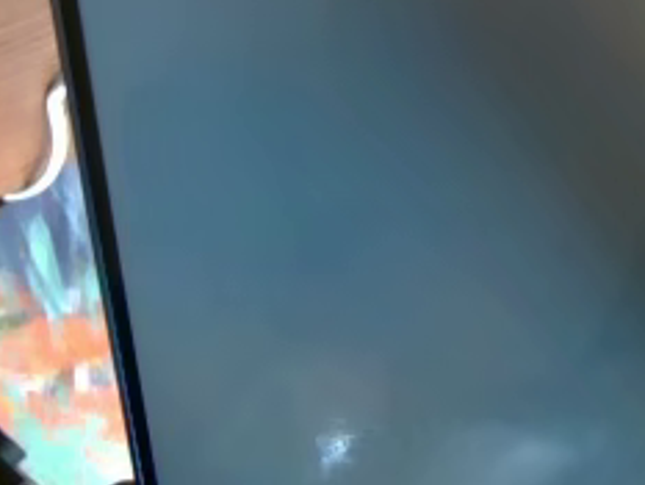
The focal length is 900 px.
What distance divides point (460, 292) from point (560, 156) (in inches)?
0.57

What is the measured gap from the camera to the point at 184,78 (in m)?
0.071

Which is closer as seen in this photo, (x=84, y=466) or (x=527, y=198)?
(x=527, y=198)

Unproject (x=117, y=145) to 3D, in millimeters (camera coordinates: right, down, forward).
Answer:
(-16, -8, 74)

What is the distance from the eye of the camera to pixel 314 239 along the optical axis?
0.075 meters

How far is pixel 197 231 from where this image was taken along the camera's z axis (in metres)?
0.076

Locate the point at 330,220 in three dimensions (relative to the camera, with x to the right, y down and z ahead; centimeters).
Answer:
(0.1, -0.2, 7.4)

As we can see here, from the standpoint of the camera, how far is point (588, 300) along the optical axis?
7.4 centimetres

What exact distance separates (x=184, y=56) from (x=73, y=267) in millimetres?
1177

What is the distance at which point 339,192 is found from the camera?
0.073 metres

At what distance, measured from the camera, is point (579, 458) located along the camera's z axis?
0.080 m

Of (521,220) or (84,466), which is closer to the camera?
(521,220)

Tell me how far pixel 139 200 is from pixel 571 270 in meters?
0.035

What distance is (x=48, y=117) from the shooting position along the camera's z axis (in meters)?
0.613

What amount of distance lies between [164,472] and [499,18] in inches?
2.02

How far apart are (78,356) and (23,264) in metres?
0.140

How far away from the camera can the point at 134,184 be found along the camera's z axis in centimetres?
7.5

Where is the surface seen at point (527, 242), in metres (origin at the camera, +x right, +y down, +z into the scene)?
(0.017, 0.000, 0.072)

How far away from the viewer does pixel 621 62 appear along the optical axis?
0.212ft

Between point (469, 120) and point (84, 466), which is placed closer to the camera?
point (469, 120)
